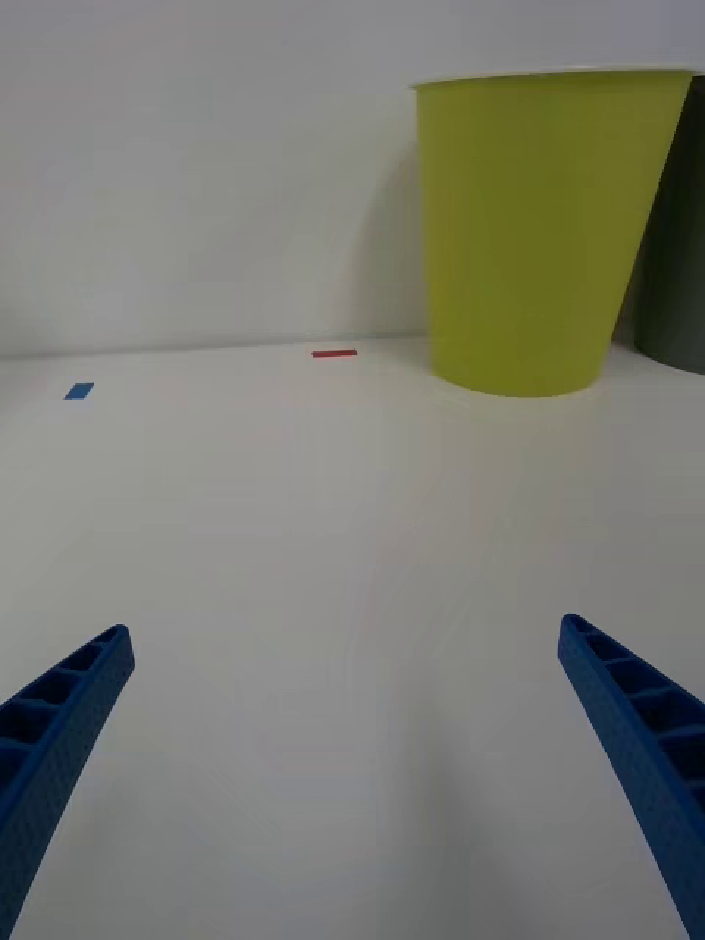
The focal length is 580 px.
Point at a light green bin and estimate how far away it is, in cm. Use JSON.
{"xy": [535, 223], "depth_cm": 41.0}
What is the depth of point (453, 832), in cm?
19.0
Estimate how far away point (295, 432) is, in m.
0.443
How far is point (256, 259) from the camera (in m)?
0.577
